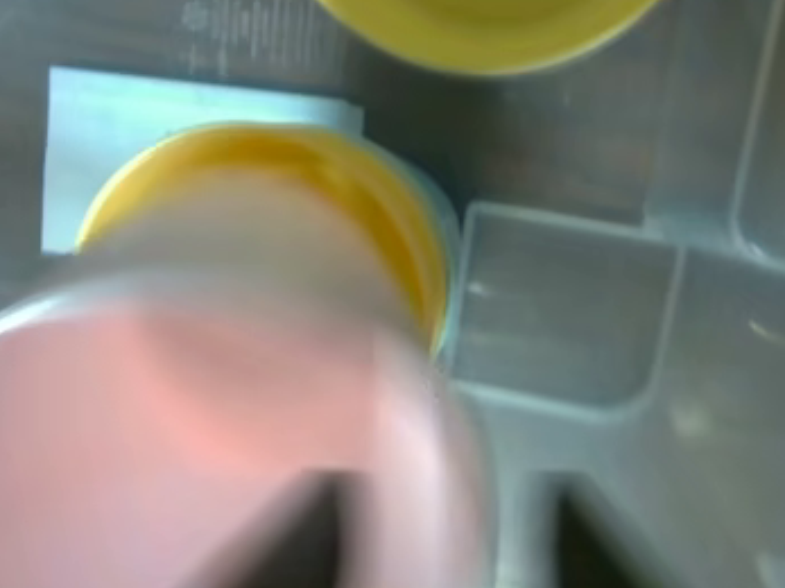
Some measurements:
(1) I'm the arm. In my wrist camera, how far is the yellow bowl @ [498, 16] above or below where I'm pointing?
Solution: Offset is 4.6 cm up.
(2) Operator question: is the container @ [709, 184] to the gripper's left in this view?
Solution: nope
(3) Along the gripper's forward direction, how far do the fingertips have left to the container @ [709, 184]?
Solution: Around 16.8 cm to go.
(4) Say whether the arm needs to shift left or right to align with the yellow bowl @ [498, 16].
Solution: Right, that's it.
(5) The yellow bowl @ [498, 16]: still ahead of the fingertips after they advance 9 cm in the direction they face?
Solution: yep
